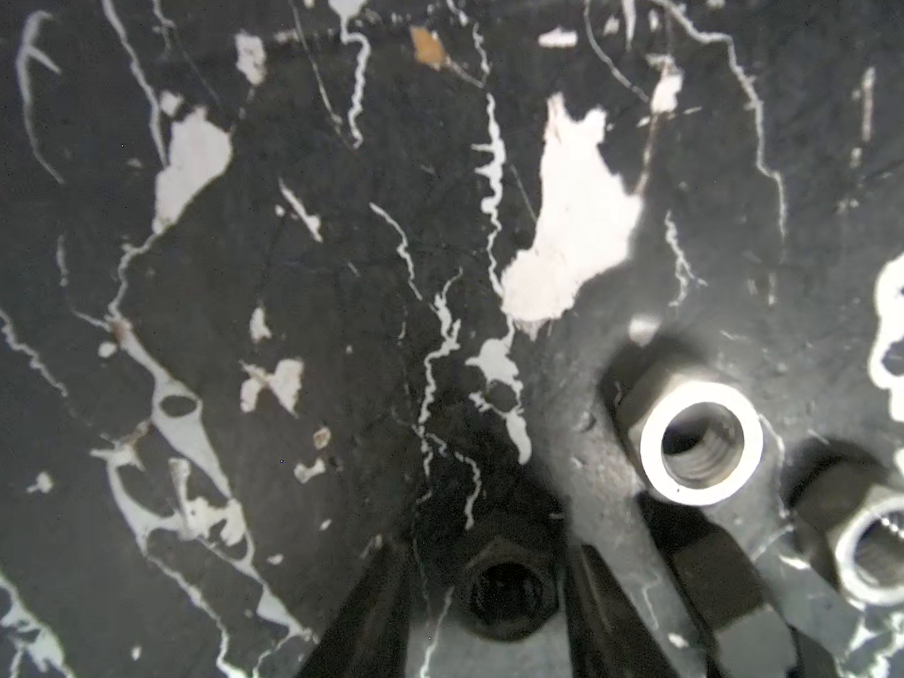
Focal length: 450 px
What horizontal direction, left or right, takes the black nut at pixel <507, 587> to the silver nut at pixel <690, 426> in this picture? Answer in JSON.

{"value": "right"}

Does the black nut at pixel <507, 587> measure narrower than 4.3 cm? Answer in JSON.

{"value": true}

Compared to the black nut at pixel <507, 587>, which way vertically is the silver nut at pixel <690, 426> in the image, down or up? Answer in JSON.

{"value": "up"}

